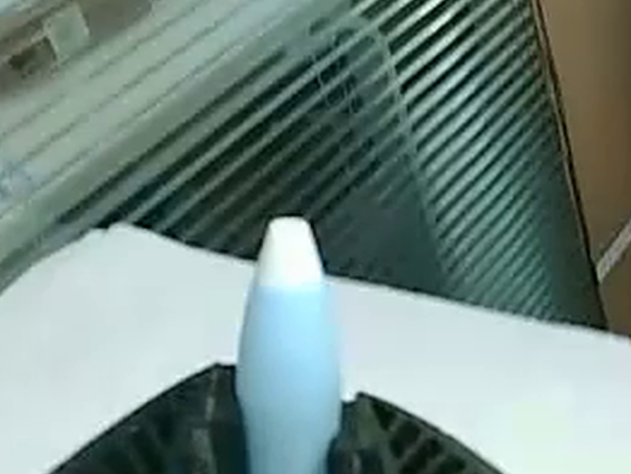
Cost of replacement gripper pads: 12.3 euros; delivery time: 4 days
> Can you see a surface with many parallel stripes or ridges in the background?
Yes
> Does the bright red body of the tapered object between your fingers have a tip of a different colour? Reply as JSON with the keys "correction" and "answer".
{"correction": "The body of the object is light blue, not bright red.", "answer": "Yes, its tip is white."}
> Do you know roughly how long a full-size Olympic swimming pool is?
50 metres
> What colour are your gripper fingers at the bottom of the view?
Black
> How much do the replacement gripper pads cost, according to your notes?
12.3 euros
> the spot at x=78, y=403 further than 39 centimetres from cam
(yes/no)
yes
